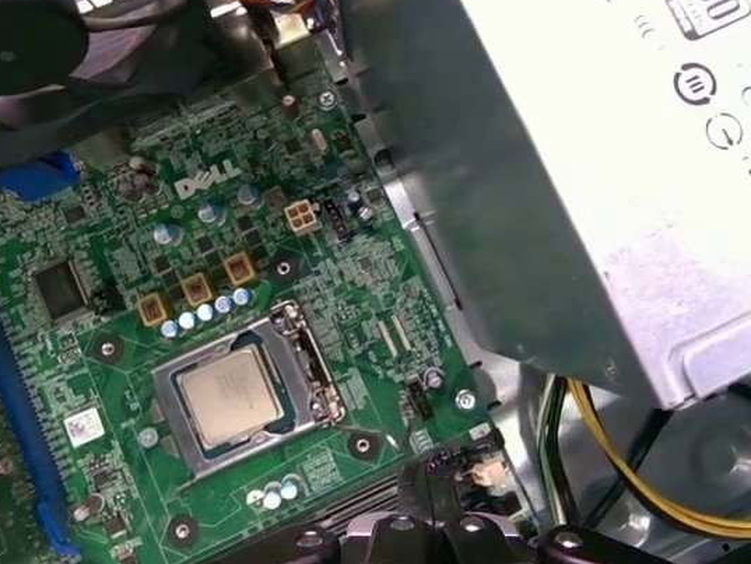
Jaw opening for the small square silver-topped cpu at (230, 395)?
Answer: Somewhere near 0.032m.
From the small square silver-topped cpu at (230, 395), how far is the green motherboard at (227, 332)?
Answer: Around 0.024m.
